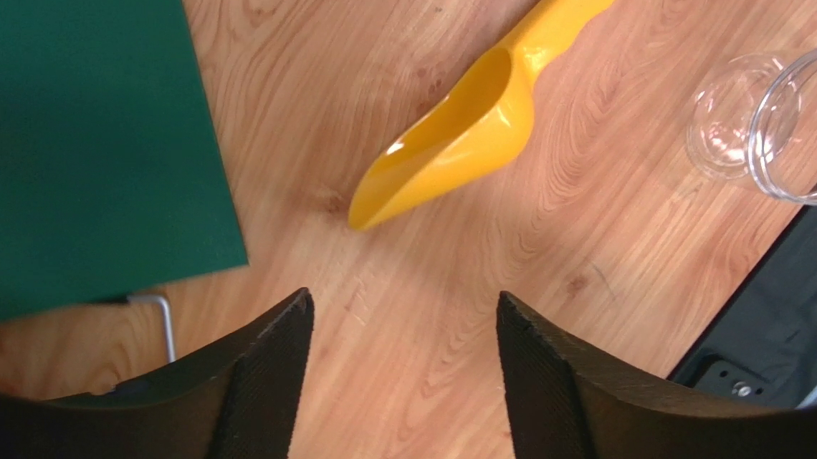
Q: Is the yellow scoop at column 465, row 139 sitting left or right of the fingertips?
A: right
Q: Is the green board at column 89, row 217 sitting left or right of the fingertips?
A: left
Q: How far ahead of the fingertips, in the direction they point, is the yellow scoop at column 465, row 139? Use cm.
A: 10 cm
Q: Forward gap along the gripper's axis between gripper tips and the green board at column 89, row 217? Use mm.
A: 88 mm
